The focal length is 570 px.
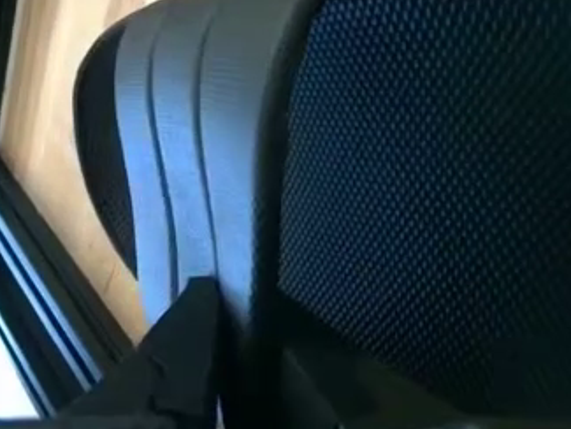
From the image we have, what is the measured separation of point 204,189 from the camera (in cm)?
9.4

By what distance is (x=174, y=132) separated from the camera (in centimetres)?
10.0

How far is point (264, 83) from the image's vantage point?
77 millimetres

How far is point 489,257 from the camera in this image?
117 mm

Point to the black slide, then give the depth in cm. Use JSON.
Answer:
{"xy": [466, 152], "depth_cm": 11.4}

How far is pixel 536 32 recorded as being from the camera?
10.2 cm

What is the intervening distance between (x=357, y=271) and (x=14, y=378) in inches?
8.55

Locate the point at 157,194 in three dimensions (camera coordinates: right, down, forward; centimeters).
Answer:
(-2.6, -0.4, 11.2)

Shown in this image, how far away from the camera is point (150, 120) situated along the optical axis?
0.109m

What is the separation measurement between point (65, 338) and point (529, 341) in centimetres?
17.9

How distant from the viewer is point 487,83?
0.355 ft

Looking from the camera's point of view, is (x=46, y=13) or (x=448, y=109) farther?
(x=46, y=13)

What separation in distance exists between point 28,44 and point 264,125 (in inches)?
8.28

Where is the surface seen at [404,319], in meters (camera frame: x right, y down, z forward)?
(0.025, 0.023, 0.129)

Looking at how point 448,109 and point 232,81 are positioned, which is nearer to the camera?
point 232,81

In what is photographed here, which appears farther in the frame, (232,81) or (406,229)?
(406,229)

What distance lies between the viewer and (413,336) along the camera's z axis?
129 mm
